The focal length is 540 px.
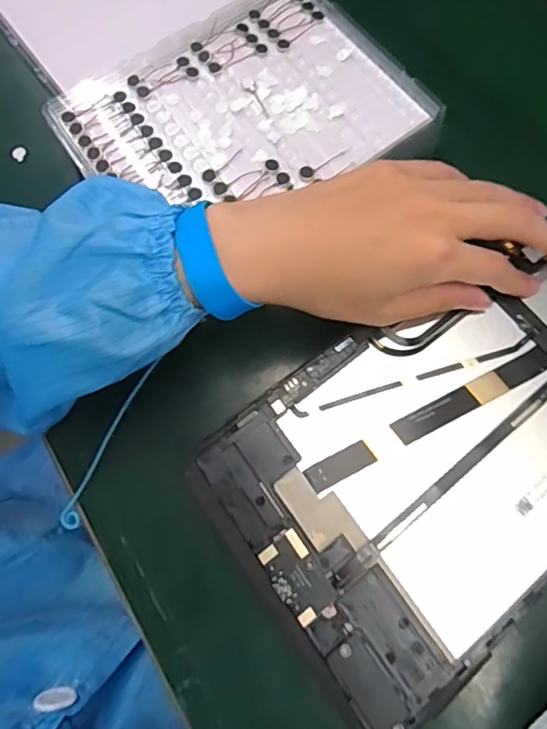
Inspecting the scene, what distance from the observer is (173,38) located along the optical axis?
35.6 cm

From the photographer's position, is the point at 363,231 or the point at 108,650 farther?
the point at 108,650

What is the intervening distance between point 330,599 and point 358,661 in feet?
0.088

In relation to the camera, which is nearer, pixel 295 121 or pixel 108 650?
pixel 295 121

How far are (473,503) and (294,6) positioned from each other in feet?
1.158

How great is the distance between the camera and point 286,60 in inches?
13.80

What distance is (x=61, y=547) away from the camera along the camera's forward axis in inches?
15.87

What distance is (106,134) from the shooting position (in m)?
0.345

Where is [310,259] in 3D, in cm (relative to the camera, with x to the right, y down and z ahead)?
(1.8, -5.2, 25.5)

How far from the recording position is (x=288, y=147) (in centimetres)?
33.6

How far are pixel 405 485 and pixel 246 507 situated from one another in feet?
0.265

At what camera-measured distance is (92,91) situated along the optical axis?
349 mm

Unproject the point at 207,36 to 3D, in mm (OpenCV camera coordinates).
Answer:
(-48, -240, 357)

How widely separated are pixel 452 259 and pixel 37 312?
0.649 feet

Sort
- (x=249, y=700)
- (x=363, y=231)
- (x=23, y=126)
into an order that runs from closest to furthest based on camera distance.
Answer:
(x=363, y=231) → (x=249, y=700) → (x=23, y=126)

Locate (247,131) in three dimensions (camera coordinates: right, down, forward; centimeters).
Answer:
(-1.7, -15.9, 34.3)

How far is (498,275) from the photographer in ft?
0.893

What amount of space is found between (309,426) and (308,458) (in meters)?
0.016

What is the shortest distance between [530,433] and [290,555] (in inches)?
5.35

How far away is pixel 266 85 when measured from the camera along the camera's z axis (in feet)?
1.135

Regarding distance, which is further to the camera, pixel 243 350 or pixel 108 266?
pixel 243 350

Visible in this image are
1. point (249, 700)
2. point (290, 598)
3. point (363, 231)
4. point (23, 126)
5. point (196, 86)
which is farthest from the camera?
point (23, 126)

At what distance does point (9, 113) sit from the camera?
1.308 ft
